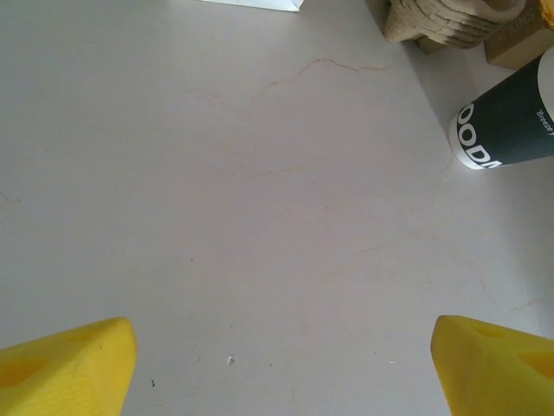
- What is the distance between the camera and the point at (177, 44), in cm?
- About 25.3cm from the camera.
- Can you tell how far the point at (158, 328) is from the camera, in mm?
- Around 215mm.
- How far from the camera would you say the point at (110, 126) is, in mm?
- Approximately 227mm.
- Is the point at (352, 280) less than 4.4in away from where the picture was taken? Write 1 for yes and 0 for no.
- 0
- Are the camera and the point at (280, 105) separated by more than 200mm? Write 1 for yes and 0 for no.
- 1
